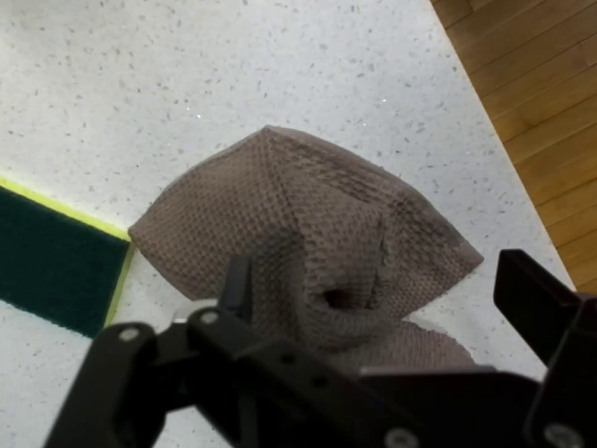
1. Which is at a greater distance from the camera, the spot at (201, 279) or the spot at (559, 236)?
The spot at (559, 236)
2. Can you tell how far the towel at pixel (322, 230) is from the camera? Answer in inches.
8.6 inches
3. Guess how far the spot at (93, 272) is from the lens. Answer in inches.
10.6 inches
